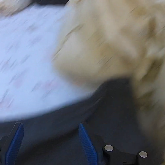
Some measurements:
[INFO] the yellow quilt near (135, 41) range from camera: 17.7 cm
[INFO] the spot at (75, 139) range from camera: 19.7 cm
[INFO] the spot at (129, 8) range from camera: 17.5 cm
[INFO] the spot at (119, 112) range from camera: 24.4 cm
[INFO] the spot at (88, 3) range from camera: 21.3 cm
[INFO] the spot at (134, 126) range from camera: 23.2 cm
[INFO] the spot at (48, 102) camera depth: 23.0 cm
[INFO] the spot at (33, 19) observed depth: 45.5 cm
